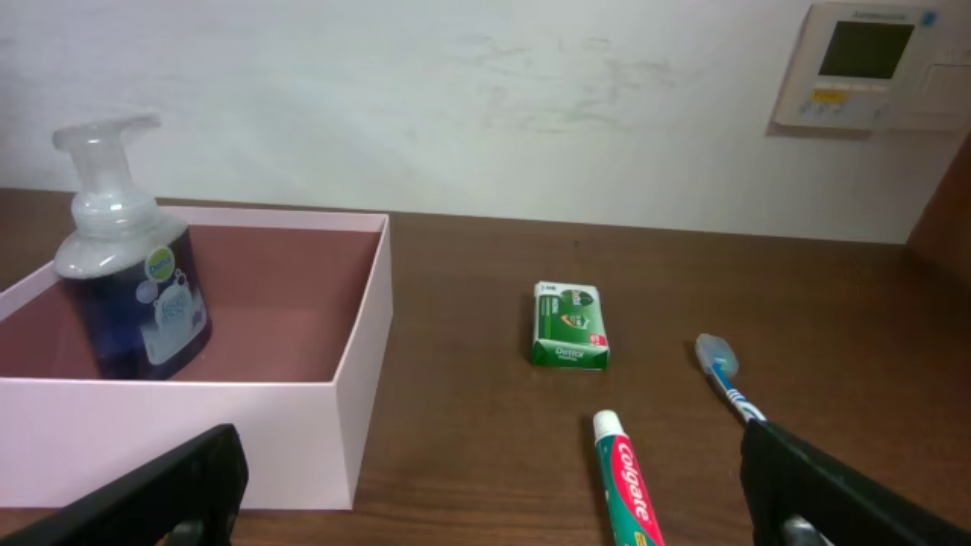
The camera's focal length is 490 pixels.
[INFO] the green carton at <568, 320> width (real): 5 centimeters
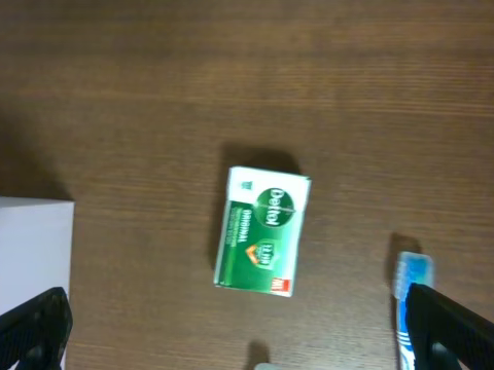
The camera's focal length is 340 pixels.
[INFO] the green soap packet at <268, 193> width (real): 5 centimeters
